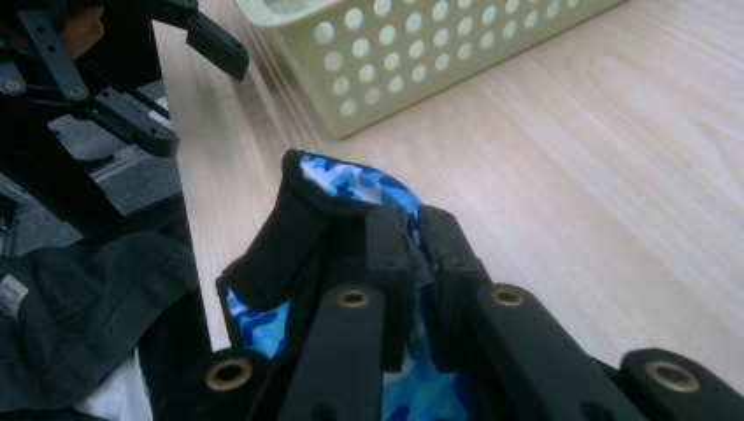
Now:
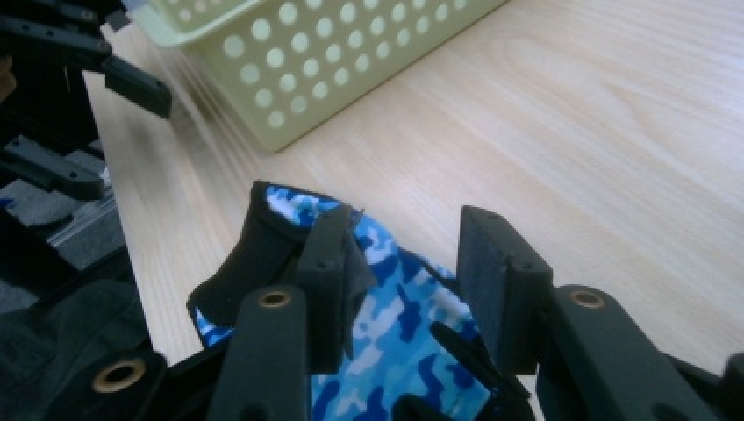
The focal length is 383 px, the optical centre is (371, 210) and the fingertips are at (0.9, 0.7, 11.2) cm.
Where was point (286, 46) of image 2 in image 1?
[374, 38]
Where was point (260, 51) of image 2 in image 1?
[348, 40]
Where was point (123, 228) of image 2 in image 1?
[180, 188]
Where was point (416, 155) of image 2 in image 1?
[484, 165]
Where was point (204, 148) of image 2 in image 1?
[268, 122]
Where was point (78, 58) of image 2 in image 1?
[164, 12]
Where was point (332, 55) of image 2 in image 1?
[415, 51]
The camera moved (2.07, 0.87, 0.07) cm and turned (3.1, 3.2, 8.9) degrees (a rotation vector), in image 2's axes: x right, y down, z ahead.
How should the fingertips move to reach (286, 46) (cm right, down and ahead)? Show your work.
In image 1: (374, 38)
Lens distortion: small
Corrected for the turn = (374, 38) rotated by (-3.1, -3.2, -8.9) degrees = (328, 65)
Disparity in x = 328 - 286 = 42 px
Pixels from centre = 328 - 371 = -43 px
Depth = (focal length · move right - pixels from centre · move ahead) / disparity = (383 · 2.07 - (-43) · 0.07) / 42 = (792.81 - (-3.01)) / 42 = 795.82 / 42 = 18.9 cm
Right of the camera = (x - centre x) · depth / focal length = (286 - 371) · 18.9 / 383 = -4.2 cm
Down from the camera = (y - centre y) · depth / focal length = (46 - 210) · 18.9 / 383 = -8.1 cm
Offset = (right, down, depth) - fingertips = (-4.2, -8.1, 18.9) - (0.9, 0.7, 11.2) = (-5.1, -8.8, 7.7) cm
If I closed now, would that point be between the fingertips? no
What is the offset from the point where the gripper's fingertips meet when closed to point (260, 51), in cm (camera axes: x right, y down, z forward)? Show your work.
In image 1: (348, 40)
Lens distortion: small
Corrected for the turn = (348, 40) rotated by (-3.1, -3.2, -8.9) degrees = (303, 70)
Disparity in x = 303 - 260 = 43 px
Pixels from centre = 303 - 371 = -68 px
Depth = (focal length · move right - pixels from centre · move ahead) / disparity = (383 · 2.07 - (-68) · 0.07) / 43 = (792.81 - (-4.76)) / 43 = 797.57 / 43 = 18.5 cm
Right of the camera = (x - centre x) · depth / focal length = (260 - 371) · 18.5 / 383 = -5.4 cm
Down from the camera = (y - centre y) · depth / focal length = (51 - 210) · 18.5 / 383 = -7.7 cm
Offset = (right, down, depth) - fingertips = (-5.4, -7.7, 18.5) - (0.9, 0.7, 11.2) = (-6.3, -8.4, 7.3) cm
If I closed now, would that point be between the fingertips? no
